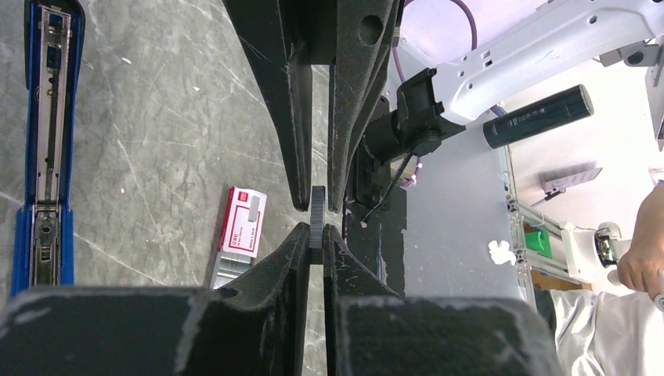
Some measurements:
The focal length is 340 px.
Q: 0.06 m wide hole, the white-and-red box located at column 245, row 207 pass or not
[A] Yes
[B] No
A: [A] Yes
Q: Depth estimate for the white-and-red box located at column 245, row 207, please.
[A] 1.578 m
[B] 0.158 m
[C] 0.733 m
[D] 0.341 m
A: [D] 0.341 m
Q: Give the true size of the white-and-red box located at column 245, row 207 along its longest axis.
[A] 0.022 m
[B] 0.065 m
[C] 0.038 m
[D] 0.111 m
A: [B] 0.065 m
